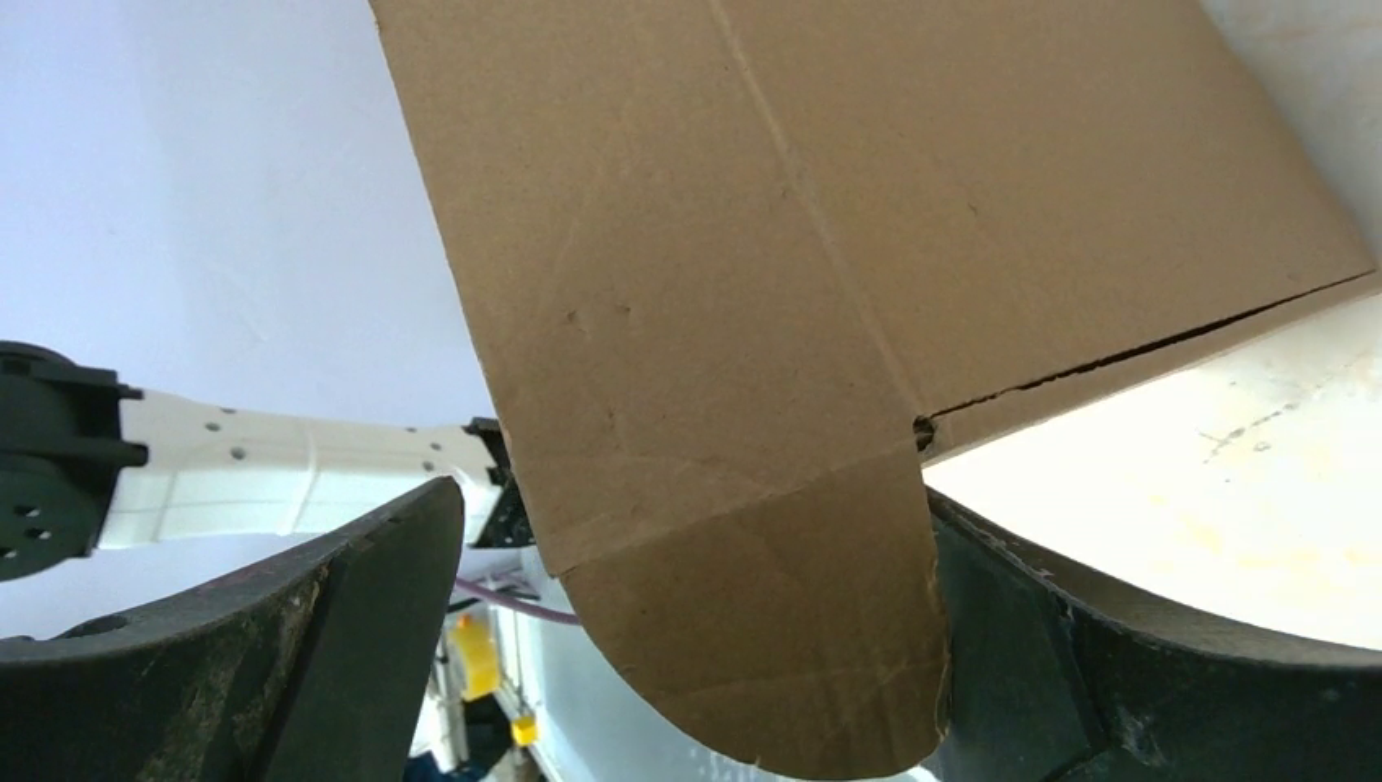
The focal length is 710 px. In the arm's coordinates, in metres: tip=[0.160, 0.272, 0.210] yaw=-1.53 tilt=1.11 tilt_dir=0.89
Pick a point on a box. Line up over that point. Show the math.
Box: at (841, 228)
Spot straight below the gripper: (1128, 384)
Error right in the picture ≈ 0.032 m, ignoring height (the point only appears left of the landing spot because of the viewpoint)
Error up in the picture ≈ 0.054 m
Picture right, in the arm's axes = (cos(yaw), sin(yaw)) = (cos(-1.53), sin(-1.53)) = (0.041, -0.999)
Picture up, in the arm's axes = (-sin(yaw), cos(yaw)) = (0.999, 0.041)
Move = error right * picture right + error up * picture up = 0.032 * (0.041, -0.999) + 0.054 * (0.999, 0.041) = (0.055, -0.030) m
New position = tip + move = (0.160, 0.272) + (0.055, -0.030) = (0.215, 0.242) m
Length of the move = sqrt(0.055^2 + (-0.030)^2) = 0.063 m
Already lined up (within 0.02 m)? 0.063 >= 0.02, so no
